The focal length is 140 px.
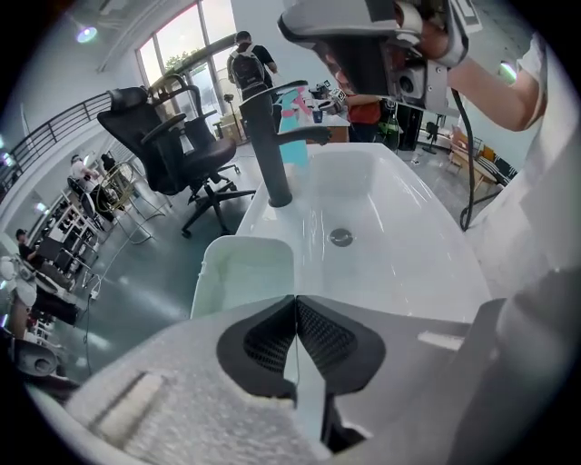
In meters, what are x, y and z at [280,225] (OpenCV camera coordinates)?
(-0.022, -0.005, 0.234)

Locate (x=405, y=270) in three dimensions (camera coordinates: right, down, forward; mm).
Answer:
(239, 89, 238)

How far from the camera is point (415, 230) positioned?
23.4 centimetres

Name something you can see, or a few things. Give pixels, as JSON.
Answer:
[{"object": "pale green tray", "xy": [243, 272]}]

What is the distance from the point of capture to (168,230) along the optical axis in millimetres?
1065

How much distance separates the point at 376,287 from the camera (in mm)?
253

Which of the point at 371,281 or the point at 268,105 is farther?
the point at 371,281

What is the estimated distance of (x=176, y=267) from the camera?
78.2 centimetres

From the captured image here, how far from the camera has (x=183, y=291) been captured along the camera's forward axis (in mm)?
663

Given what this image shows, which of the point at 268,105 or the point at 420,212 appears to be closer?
the point at 268,105

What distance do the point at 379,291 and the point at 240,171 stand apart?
6.122 feet

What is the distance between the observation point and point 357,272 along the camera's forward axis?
0.927 ft

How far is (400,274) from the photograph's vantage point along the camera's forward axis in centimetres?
24.4

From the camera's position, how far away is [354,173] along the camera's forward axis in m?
0.416

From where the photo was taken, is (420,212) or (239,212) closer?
(420,212)

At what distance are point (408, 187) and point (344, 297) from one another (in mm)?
296

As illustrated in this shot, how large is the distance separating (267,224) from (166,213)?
1.756 meters

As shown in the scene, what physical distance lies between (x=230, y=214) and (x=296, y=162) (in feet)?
2.861
